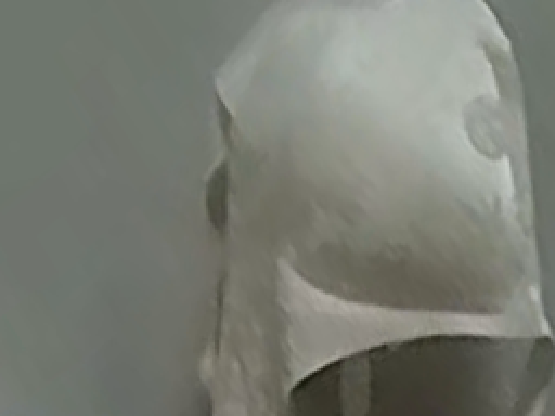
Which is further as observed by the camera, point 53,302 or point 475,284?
point 53,302

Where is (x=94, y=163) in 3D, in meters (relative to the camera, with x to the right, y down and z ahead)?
(-0.127, -0.031, 1.050)

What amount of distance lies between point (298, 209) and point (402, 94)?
0.254ft

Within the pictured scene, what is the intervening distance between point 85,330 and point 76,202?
0.449 feet

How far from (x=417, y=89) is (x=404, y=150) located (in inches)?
1.16

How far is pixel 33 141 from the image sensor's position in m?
0.984

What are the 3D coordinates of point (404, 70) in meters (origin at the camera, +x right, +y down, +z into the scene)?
(0.060, -0.066, 0.739)

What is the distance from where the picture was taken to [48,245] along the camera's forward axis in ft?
3.527

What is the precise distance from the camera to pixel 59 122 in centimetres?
100.0

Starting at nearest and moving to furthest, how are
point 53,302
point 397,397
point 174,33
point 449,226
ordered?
point 449,226 → point 397,397 → point 174,33 → point 53,302

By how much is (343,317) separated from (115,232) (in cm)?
37.0

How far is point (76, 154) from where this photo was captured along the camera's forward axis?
102.6 centimetres

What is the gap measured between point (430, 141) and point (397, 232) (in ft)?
0.154

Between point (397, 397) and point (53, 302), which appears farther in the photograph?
point (53, 302)

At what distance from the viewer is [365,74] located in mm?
750

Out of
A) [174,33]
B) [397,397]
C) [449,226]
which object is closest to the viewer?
[449,226]

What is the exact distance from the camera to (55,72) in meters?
0.962

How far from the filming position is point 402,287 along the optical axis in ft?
2.499

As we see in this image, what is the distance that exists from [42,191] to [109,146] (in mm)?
57

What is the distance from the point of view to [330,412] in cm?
85.1

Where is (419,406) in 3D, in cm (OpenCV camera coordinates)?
(7.8, 11.0, 84.7)

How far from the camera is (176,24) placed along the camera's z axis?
1.007 meters

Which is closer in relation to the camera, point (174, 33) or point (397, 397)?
point (397, 397)
